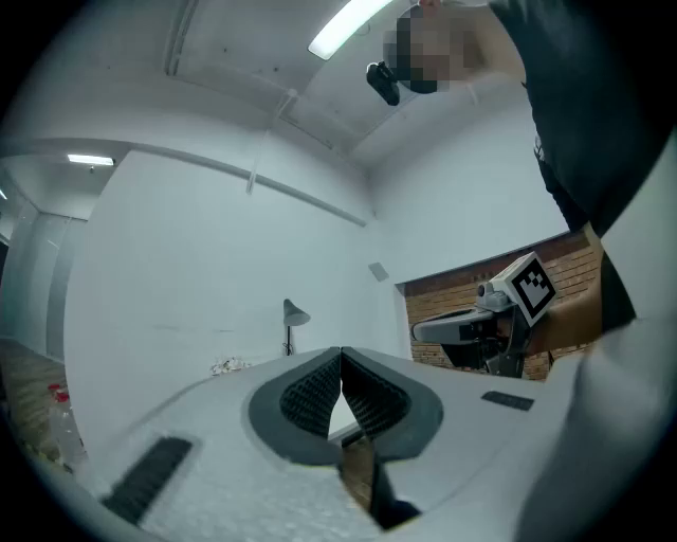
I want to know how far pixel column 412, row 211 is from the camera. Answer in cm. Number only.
157.5
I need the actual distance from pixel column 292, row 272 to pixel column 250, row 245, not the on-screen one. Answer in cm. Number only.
34.5
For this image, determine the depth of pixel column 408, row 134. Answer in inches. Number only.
65.5
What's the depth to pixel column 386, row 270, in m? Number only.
1.698
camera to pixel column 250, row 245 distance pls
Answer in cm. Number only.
96.2
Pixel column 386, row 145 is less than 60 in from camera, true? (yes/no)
no
